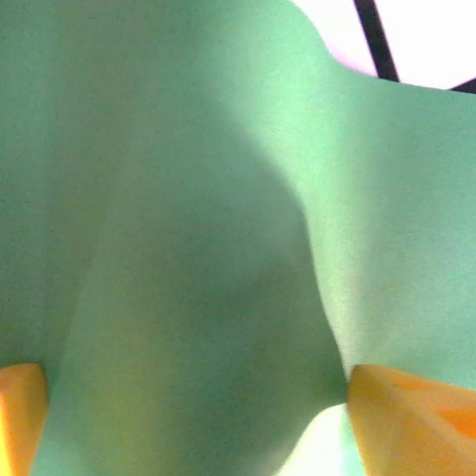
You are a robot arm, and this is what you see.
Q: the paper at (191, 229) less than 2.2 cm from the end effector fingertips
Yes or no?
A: No
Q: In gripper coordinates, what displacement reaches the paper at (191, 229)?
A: Left by 0.1 cm, up by 3.6 cm, forward by 1.1 cm
